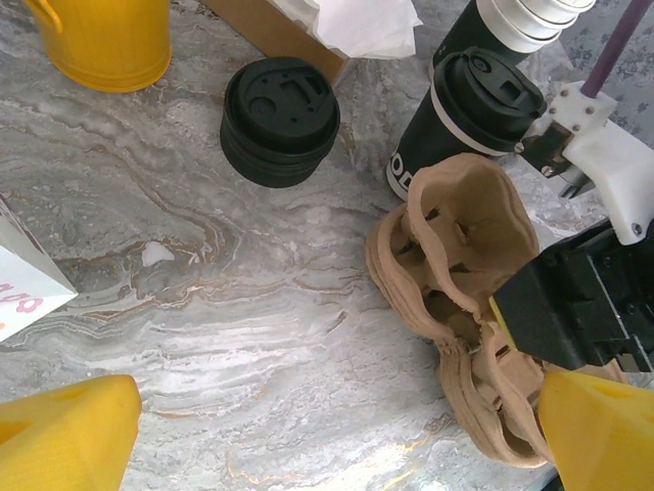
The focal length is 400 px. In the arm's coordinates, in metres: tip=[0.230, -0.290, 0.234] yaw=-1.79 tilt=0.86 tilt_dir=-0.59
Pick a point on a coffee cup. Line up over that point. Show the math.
Coffee cup: at (461, 118)
Spot straight below the gripper: (221, 389)
Error right in the image ≈ 0.132 m
Error up in the image ≈ 0.178 m
Image right, in the arm's axes = (cos(yaw), sin(yaw)) = (cos(-1.79), sin(-1.79)) = (-0.217, -0.976)
Image up, in the arm's axes = (-sin(yaw), cos(yaw)) = (0.976, -0.217)
Move = error right × image right + error up × image up = 0.132 × (-0.217, -0.976) + 0.178 × (0.976, -0.217) = (0.145, -0.167) m
New position = tip + move = (0.230, -0.290) + (0.145, -0.167) = (0.375, -0.457) m
Distance to move = √(0.145² + (-0.167)²) = 0.221 m
Lined up already (within 0.02 m)? 0.221 ≥ 0.02, so no
